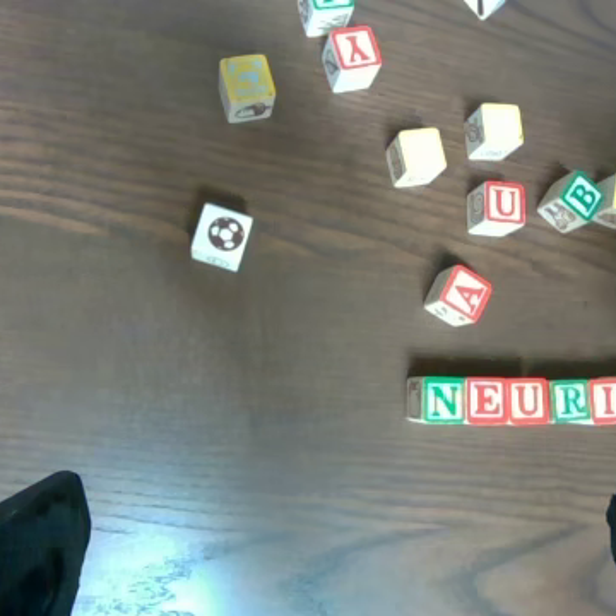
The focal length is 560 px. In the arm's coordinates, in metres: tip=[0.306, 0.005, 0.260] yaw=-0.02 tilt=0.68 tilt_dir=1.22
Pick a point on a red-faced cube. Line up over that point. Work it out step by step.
Red-faced cube: pixel (498, 197)
Spot straight below the gripper: (232, 435)
Error right in the picture ~ 0.173 m
Error up in the picture ~ 0.163 m
Picture right, in the arm's axes = (cos(yaw), sin(yaw)) = (cos(-0.02), sin(-0.02)) = (1.000, -0.020)
Picture up, in the arm's axes = (-sin(yaw), cos(yaw)) = (0.020, 1.000)
Move = error right * picture right + error up * picture up = 0.173 * (1.000, -0.020) + 0.163 * (0.020, 1.000) = (0.176, 0.160) m
Target = tip + move = (0.306, 0.005) + (0.176, 0.160) = (0.482, 0.165) m
Length of the move = sqrt(0.176**2 + 0.160**2) = 0.238 m
Lined up to begin with (within 0.02 m)? 0.238 >= 0.02, so no
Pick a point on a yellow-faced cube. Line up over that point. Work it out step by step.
Yellow-faced cube: pixel (247, 88)
Spot straight below the gripper: (232, 435)
Error right in the picture ~ -0.003 m
Error up in the picture ~ 0.218 m
Picture right, in the arm's axes = (cos(yaw), sin(yaw)) = (cos(-0.02), sin(-0.02)) = (1.000, -0.020)
Picture up, in the arm's axes = (-sin(yaw), cos(yaw)) = (0.020, 1.000)
Move = error right * picture right + error up * picture up = -0.003 * (1.000, -0.020) + 0.218 * (0.020, 1.000) = (0.001, 0.218) m
Target = tip + move = (0.306, 0.005) + (0.001, 0.218) = (0.307, 0.223) m
Length of the move = sqrt(0.001**2 + 0.218**2) = 0.218 m
Lined up to begin with (within 0.02 m)? 0.218 >= 0.02, so no
